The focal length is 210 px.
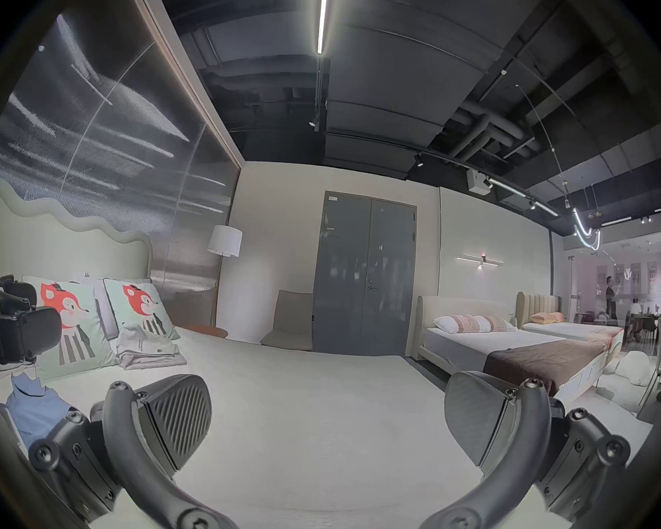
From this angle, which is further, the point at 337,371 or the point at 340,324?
the point at 340,324

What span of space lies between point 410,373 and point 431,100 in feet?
7.60

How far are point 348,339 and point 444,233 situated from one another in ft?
7.31

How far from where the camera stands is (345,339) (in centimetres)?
284.5

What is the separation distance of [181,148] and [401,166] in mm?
2829

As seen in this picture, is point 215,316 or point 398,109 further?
point 215,316

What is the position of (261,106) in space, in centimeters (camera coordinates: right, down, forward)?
(-116.0, -267.4, 282.6)

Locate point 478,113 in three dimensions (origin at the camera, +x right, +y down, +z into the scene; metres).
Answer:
(2.098, -2.173, 2.020)

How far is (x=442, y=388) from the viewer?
1.75 meters

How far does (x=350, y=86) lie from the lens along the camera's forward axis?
155.3 cm

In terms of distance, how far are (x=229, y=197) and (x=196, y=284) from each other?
1381mm

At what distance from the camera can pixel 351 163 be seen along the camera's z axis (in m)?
2.96

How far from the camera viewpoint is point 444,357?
6.697 feet

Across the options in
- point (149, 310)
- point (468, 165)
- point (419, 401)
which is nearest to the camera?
point (419, 401)

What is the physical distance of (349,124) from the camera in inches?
83.83

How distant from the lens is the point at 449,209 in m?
3.13

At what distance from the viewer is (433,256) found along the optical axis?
3.04 m

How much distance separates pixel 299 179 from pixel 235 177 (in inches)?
39.70

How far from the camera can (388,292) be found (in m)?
2.95

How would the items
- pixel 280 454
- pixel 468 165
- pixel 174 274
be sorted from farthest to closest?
pixel 468 165 > pixel 174 274 > pixel 280 454

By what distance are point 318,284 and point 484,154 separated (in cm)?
401.3

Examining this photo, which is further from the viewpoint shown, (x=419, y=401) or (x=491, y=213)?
(x=491, y=213)

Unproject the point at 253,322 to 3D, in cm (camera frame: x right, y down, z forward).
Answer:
(-106.8, 80.0, 273.5)
